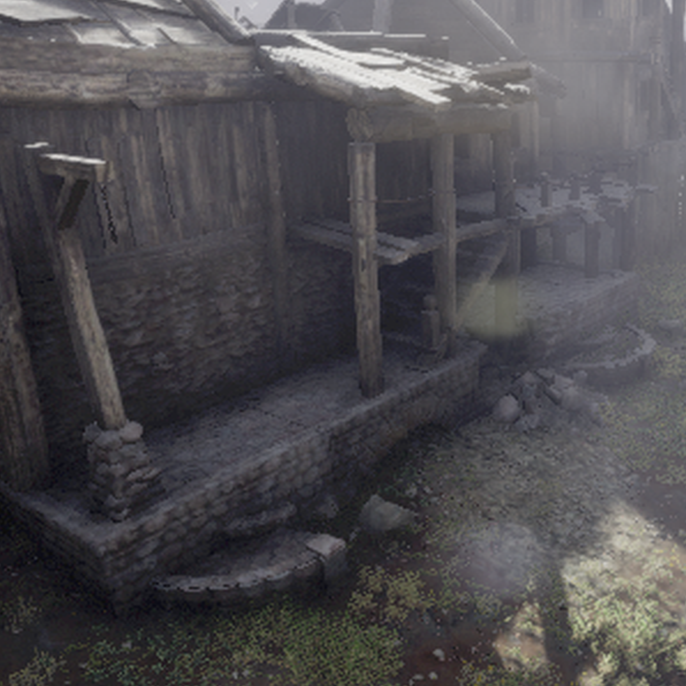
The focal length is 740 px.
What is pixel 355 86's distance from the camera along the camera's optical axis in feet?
40.4

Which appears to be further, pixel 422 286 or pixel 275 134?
pixel 422 286

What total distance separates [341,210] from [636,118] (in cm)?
1293

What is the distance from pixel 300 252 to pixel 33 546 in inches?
273

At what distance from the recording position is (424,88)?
13.0 meters

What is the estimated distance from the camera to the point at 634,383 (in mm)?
17439

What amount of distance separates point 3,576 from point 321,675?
484 centimetres

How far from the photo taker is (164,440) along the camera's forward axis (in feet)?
43.0

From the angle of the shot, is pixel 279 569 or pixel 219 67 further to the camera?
pixel 219 67

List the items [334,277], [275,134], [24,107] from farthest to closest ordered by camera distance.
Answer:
[334,277] → [275,134] → [24,107]

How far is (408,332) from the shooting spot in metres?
17.3

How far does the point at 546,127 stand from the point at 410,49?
10052 millimetres

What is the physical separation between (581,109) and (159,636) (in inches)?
809

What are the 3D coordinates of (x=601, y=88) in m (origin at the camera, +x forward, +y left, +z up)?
(23.15, -8.31, 8.08)

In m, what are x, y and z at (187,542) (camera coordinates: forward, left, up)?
(11.05, 2.14, -2.90)

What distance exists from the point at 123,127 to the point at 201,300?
294 centimetres

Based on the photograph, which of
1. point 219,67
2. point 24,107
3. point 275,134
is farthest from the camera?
point 275,134

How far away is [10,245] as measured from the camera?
11401mm

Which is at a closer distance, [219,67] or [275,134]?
[219,67]

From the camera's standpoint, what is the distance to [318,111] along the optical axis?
14.9 m

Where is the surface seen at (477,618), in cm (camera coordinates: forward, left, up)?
(1056, -202, -414)

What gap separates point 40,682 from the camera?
31.3 ft

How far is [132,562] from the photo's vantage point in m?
10.5
